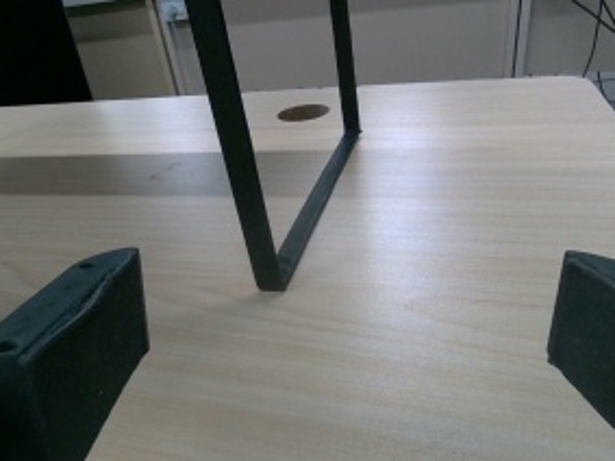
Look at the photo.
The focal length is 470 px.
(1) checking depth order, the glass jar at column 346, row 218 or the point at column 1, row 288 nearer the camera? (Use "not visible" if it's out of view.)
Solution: not visible
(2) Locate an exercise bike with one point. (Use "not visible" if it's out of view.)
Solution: not visible
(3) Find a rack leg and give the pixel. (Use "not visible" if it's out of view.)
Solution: column 237, row 140
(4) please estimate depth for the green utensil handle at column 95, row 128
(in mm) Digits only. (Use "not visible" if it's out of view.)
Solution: not visible
